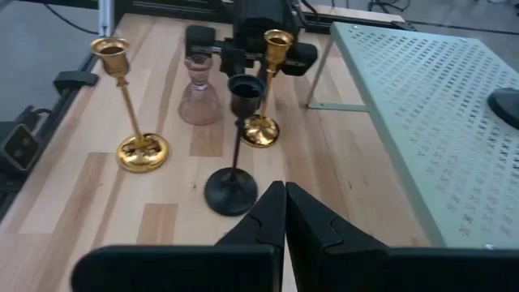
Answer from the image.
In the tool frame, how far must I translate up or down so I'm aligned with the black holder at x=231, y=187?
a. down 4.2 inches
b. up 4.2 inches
a
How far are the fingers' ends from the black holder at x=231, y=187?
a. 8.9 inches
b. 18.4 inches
a
